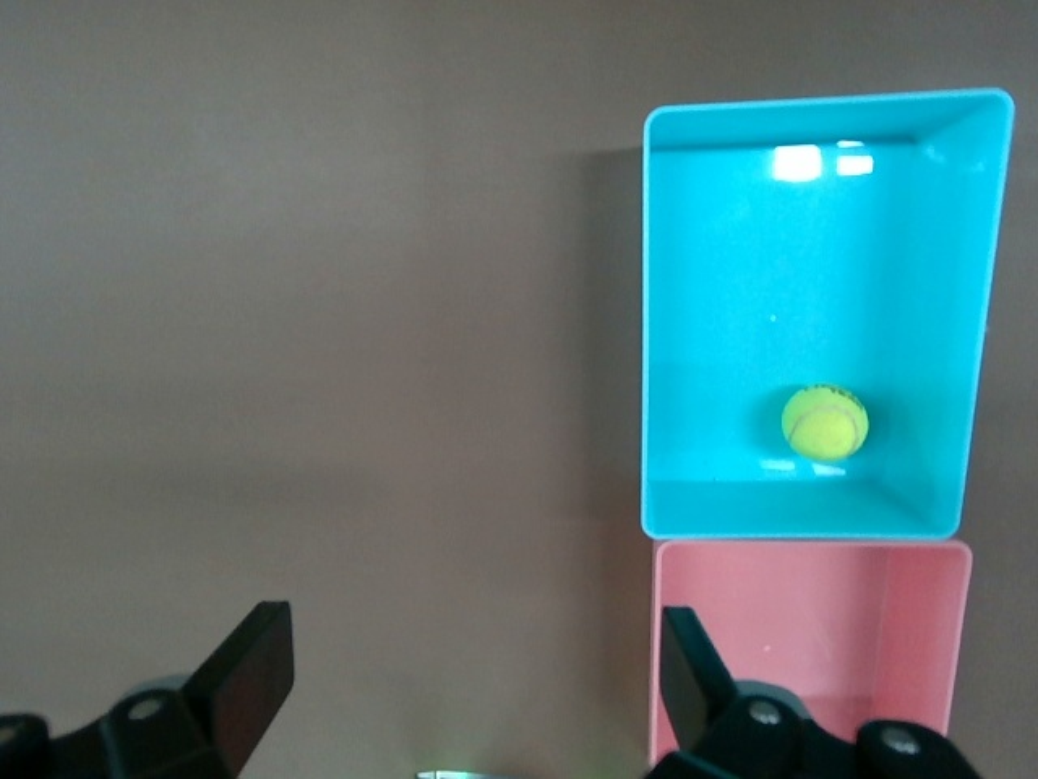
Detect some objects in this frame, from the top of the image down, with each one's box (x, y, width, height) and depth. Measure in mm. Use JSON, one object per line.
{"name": "blue plastic bin", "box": [642, 89, 372, 450], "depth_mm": 525}
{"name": "yellow tennis ball", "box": [782, 385, 87, 76], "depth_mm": 506}
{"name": "pink plastic bin", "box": [650, 540, 322, 223], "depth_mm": 597}

